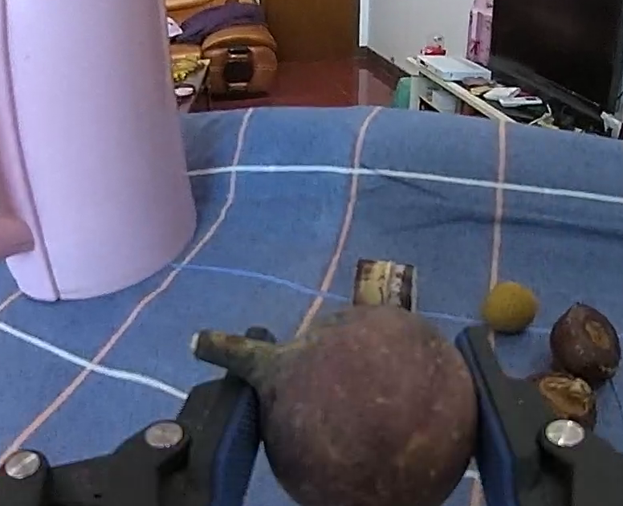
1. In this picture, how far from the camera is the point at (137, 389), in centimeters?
Around 20.5 cm.
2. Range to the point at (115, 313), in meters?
Roughly 0.252 m from the viewpoint.
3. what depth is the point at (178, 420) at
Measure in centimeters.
8.8 cm from the camera.
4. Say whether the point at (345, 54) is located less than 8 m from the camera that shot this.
Yes
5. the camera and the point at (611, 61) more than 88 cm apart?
Yes
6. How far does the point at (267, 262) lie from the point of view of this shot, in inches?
Depth: 11.3 in.
